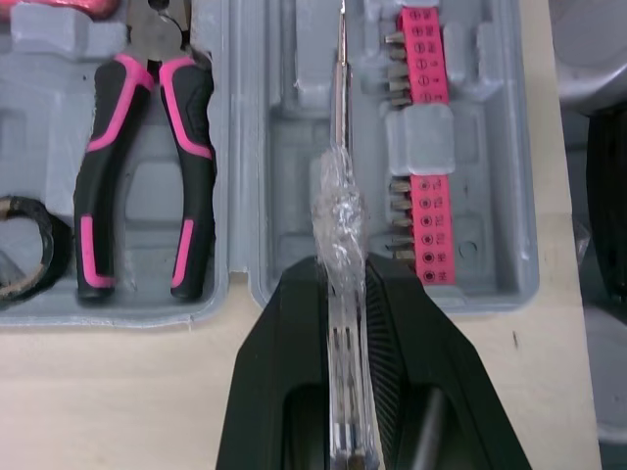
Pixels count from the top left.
Give me the depth of the tape roll at pixel (x=48, y=246). (Unit: cm)
Answer:
15.7
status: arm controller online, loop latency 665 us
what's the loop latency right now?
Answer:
665 us
Of the point at (x=563, y=77) and the point at (x=307, y=84), which sits deeper in the scene?
Answer:
point at (x=563, y=77)
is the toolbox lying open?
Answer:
yes, it's open
Roughly how far is the tape roll at pixel (x=48, y=246) from the point at (x=392, y=173) in the actual scene in cm?
Answer:
14.7
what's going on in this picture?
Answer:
a black gripper holds a thin metal tool with clear plastic around it over an open grey tool case with pliers and pink bit holders inside.
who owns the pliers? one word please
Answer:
unknown
